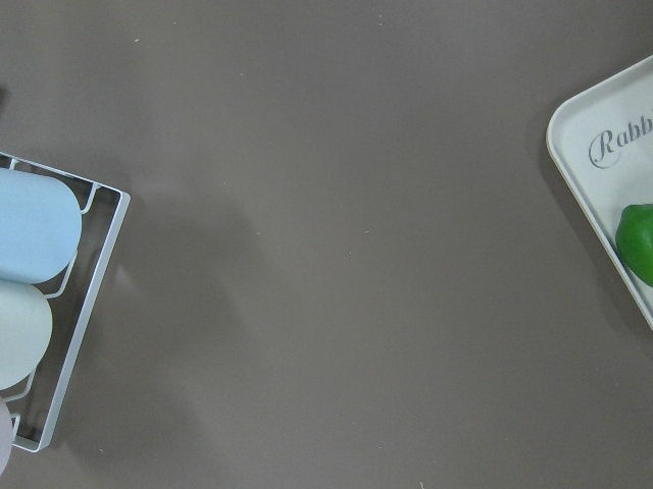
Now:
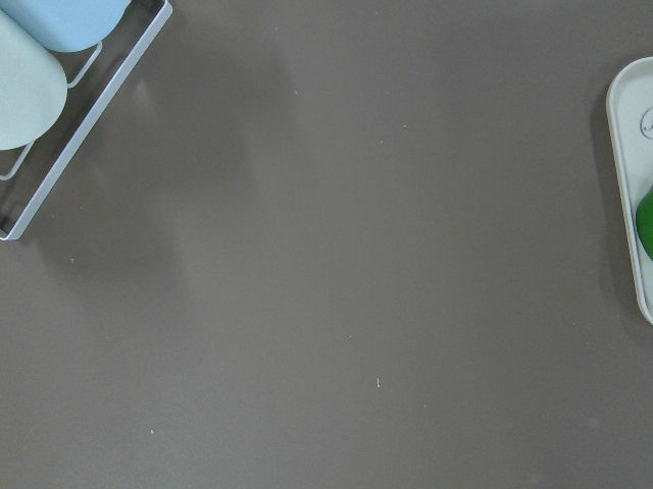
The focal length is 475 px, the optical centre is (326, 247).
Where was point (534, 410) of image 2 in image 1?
[587, 468]
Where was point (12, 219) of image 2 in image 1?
[40, 426]
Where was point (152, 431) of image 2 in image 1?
out of view
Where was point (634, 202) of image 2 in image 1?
[611, 232]
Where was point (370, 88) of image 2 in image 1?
[324, 207]
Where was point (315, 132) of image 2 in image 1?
[287, 263]
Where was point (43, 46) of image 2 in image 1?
[23, 284]
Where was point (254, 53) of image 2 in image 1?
[211, 211]
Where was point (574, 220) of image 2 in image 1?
[559, 268]
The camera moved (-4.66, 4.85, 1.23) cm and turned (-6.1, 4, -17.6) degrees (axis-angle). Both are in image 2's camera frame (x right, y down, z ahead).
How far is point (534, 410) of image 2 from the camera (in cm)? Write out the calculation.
Match in image 1: (587, 468)
Lens distortion: small
Without the rotation = (587, 468) rotated by (6.1, -4, 17.6) degrees = (470, 462)
Disparity in x = 470 - 534 = -64 px
Pixels from centre = 470 - 326 = 144 px
Depth = (focal length * move right - pixels from centre * move ahead) / disparity = (475 * (-4.66) - 144 * 1.23) / (-64) = (-2213.5 - 177.12) / (-64) = -2390.62 / (-64) = 37.4 cm
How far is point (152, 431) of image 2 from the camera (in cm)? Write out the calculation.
Match in image 1: out of view, so can't triangulate
Estimated depth ≈ 38.0 cm
